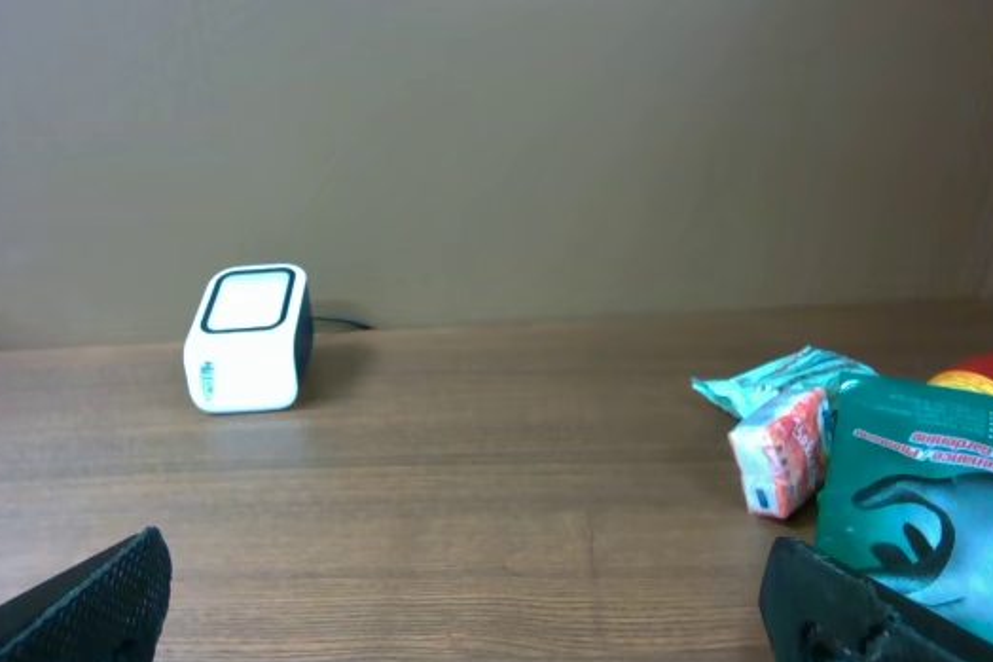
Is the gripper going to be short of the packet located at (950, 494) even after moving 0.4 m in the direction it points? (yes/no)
No.
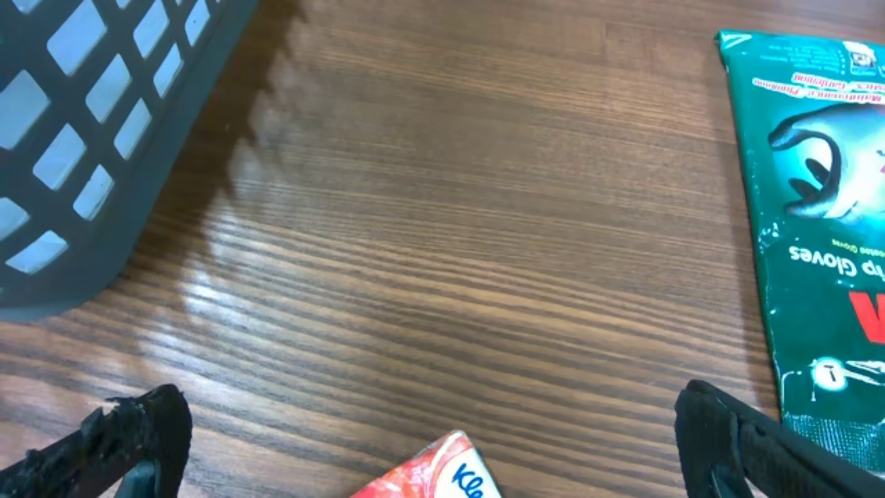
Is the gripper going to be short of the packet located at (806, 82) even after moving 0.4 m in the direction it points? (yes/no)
No.
